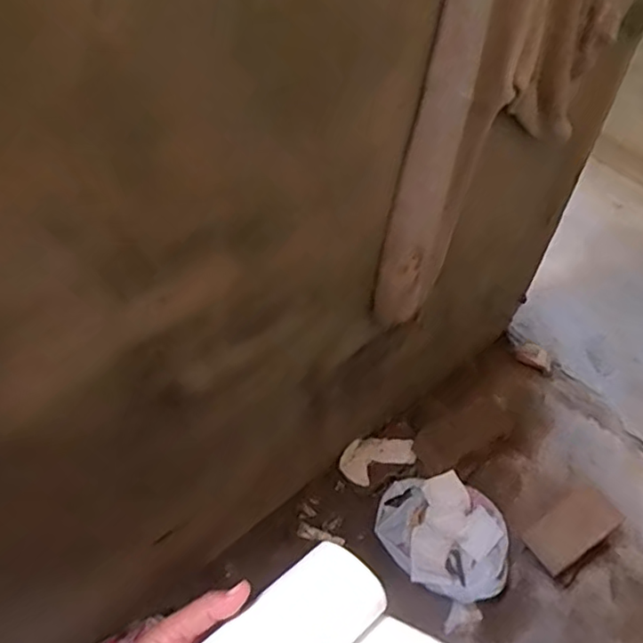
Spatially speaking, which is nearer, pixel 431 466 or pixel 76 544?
pixel 76 544

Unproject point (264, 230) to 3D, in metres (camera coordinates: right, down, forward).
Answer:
(-0.078, -0.124, 0.827)

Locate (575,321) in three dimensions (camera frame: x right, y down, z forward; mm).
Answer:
(895, 3, 2069)

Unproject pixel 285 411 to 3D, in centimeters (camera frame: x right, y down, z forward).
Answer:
(-7.2, 18.6, 121.4)

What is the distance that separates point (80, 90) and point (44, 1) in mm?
93

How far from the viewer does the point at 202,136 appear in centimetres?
68.3

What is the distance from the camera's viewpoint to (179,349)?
2.796ft

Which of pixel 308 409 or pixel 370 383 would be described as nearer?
pixel 308 409

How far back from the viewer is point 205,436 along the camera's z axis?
41.45 inches

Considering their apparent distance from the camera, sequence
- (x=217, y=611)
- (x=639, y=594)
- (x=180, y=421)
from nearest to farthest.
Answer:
(x=217, y=611) → (x=180, y=421) → (x=639, y=594)

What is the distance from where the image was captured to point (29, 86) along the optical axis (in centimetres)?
47.7

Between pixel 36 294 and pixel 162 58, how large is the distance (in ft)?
0.907

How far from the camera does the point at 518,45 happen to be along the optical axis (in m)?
0.814

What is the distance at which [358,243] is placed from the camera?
96.7 cm

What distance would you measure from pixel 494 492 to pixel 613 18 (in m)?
1.149

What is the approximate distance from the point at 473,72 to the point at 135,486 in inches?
32.53

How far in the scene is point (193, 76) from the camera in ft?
2.064

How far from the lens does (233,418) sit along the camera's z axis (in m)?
1.084

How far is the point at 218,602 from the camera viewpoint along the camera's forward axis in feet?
1.362

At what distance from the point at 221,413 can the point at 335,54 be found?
0.603m

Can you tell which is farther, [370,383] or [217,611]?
[370,383]

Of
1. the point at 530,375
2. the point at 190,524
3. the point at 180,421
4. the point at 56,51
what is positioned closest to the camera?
the point at 56,51

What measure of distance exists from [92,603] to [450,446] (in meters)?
0.912
